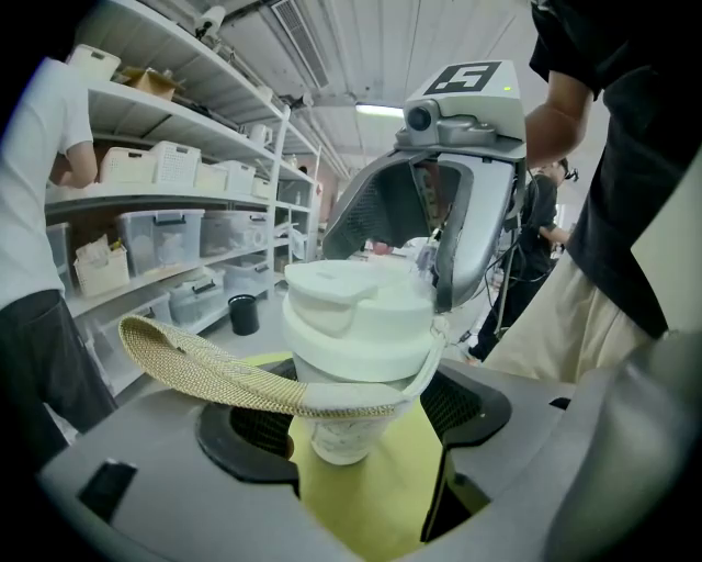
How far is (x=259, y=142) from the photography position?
1.067 meters

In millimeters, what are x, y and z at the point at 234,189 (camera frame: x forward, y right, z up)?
(933, -864, 642)

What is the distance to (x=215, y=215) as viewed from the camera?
863 mm

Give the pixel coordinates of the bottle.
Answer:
(338,440)

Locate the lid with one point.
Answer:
[355,319]

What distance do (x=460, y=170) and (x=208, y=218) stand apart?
3.962 feet

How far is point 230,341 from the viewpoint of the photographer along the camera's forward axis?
1002 millimetres

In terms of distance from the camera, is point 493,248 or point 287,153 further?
point 287,153

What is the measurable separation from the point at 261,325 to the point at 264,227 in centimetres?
85.6

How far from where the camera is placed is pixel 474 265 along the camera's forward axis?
6.1cm

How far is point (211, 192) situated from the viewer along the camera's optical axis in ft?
2.479

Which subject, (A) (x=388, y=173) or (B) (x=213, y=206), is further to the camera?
(B) (x=213, y=206)

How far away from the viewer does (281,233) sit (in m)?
1.880

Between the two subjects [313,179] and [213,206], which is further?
[313,179]

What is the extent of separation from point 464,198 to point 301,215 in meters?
2.593

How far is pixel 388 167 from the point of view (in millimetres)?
120

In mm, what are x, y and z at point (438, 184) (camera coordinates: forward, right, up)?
(130, 75, 87)

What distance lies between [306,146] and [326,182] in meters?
2.671

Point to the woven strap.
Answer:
[210, 368]

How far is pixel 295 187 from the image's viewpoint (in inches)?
87.53
